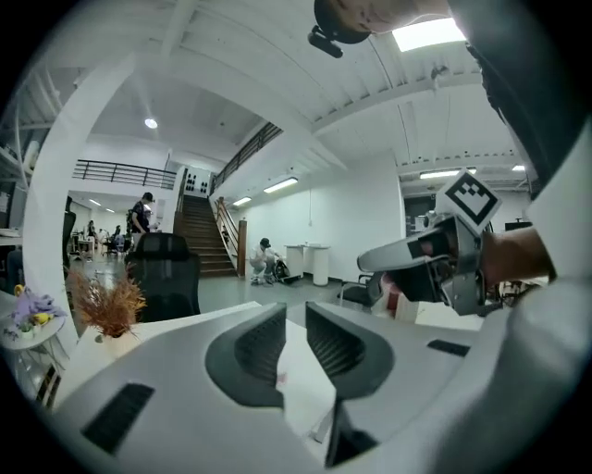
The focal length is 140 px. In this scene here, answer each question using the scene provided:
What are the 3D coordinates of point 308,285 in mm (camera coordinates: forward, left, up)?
(2578, -209, -942)

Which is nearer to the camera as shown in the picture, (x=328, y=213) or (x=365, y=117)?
(x=365, y=117)

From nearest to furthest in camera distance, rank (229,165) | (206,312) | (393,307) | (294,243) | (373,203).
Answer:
(206,312), (393,307), (373,203), (294,243), (229,165)

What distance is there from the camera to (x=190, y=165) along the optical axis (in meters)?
5.61

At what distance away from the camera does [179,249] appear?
0.77 meters

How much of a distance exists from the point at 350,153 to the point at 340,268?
89.86 inches

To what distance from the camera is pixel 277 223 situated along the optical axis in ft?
13.43

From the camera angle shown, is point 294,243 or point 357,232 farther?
point 294,243

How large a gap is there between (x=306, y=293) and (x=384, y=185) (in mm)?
2336

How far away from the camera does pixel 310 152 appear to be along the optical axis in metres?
2.46

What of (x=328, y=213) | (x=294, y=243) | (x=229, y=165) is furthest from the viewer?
(x=229, y=165)

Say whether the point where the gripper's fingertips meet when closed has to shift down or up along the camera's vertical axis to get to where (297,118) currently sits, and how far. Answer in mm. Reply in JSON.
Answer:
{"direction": "up", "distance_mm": 1595}

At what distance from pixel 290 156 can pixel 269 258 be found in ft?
6.78

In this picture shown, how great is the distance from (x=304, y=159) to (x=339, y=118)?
4.506 ft

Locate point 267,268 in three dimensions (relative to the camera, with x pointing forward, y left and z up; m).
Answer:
(2.891, 0.633, -0.673)

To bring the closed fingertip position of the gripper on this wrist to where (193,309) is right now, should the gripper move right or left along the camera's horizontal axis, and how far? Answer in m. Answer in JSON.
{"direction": "left", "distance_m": 0.714}

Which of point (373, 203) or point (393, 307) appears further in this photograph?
point (373, 203)

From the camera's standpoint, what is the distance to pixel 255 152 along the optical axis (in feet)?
9.81

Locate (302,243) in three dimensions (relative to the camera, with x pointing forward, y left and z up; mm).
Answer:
(3410, -132, -185)

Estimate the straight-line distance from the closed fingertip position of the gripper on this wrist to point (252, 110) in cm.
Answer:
195.9

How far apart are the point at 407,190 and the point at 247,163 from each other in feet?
15.17

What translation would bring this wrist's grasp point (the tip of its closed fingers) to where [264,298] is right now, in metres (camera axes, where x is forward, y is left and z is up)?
(1.797, 0.495, -0.854)

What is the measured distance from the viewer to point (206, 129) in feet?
14.63

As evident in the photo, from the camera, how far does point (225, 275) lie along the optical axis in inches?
108.85

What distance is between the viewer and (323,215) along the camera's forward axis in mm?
3066

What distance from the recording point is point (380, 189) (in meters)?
2.25

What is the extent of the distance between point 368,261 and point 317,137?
2.27 metres
